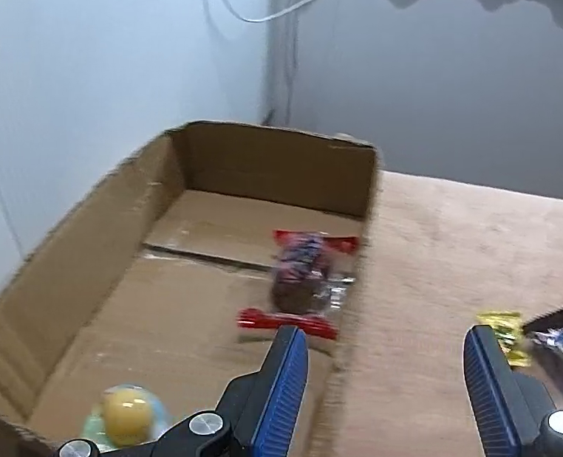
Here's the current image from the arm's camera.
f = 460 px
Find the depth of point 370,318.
27.0 centimetres
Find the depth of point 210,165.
36.3 centimetres
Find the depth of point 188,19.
45.1 centimetres
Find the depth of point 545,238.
32.1 centimetres
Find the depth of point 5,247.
25.3 centimetres
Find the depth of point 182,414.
21.6 centimetres
